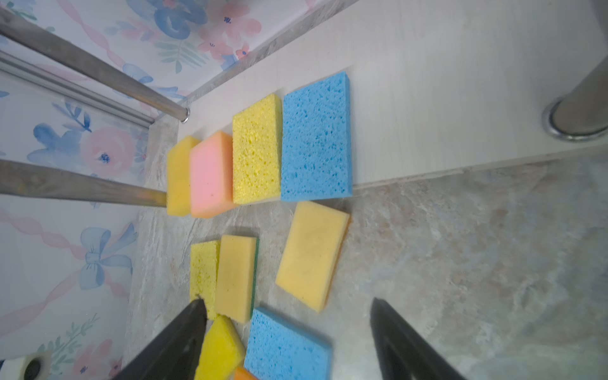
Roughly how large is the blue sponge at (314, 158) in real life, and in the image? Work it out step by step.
Real size: about 12.1 cm
Endpoints: (313, 83), (316, 199)
Size in the image = sqrt((316 - 313)^2 + (199 - 83)^2) = 116 px
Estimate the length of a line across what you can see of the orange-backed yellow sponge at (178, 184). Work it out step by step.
Real size: about 11.9 cm
Endpoints: (174, 215), (185, 137)
Size in the image = sqrt((185 - 174)^2 + (215 - 137)^2) = 79 px
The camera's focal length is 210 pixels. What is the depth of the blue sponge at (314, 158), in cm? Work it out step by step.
Depth = focal length * real size / size in the image = 210 * 12.1 / 116 = 21.9 cm
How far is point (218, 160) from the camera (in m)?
0.287
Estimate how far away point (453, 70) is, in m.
0.178
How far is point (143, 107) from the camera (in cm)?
64.3
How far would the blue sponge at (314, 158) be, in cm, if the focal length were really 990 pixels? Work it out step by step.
Depth = focal length * real size / size in the image = 990 * 12.1 / 116 = 103.3 cm
